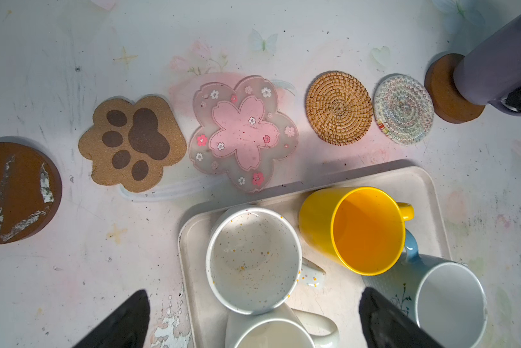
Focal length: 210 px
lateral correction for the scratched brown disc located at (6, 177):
left
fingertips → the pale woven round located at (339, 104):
30 cm
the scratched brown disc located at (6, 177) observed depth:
25 cm
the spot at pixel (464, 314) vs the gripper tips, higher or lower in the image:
lower
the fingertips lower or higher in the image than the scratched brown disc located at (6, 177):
lower
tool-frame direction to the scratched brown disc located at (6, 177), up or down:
down
